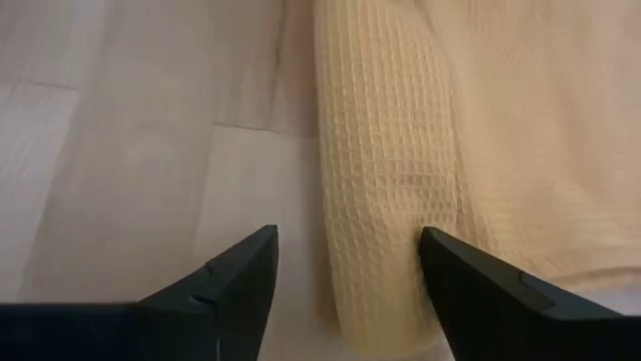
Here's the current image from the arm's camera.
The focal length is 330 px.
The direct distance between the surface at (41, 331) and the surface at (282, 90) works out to 11.2 centimeters.
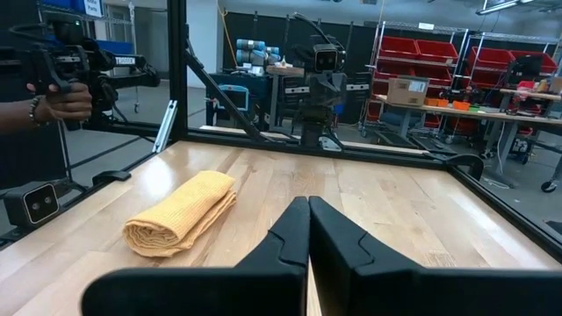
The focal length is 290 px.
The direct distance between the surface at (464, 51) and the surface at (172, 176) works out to 412.8 centimeters.
